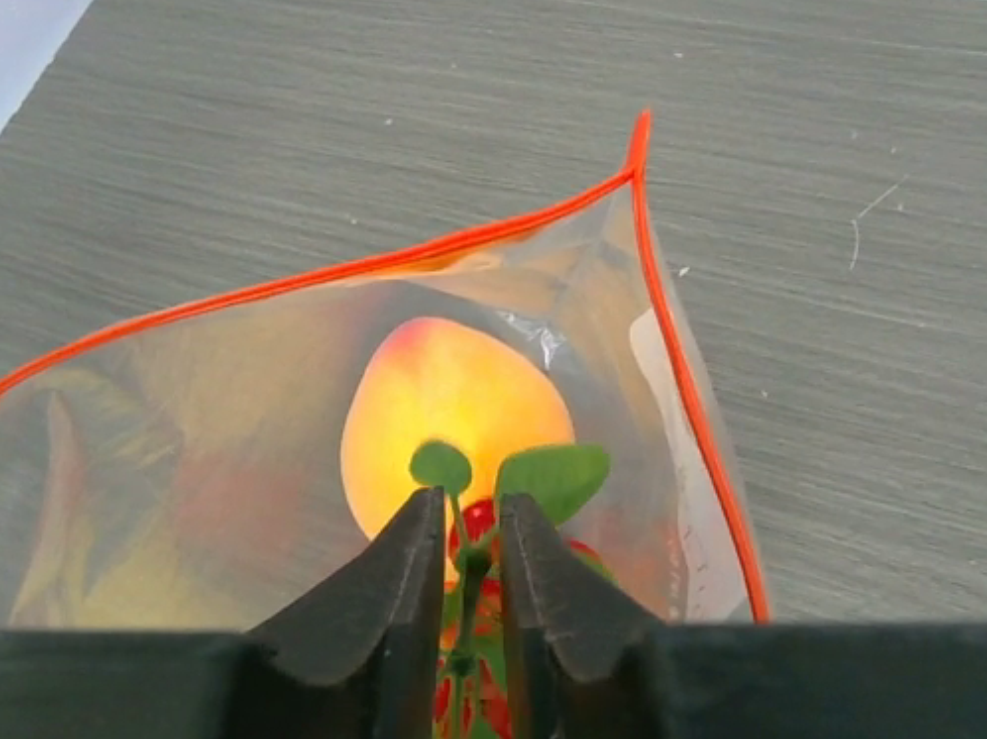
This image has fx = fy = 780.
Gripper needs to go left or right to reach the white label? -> right
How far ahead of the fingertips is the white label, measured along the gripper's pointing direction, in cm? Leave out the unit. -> 7.3
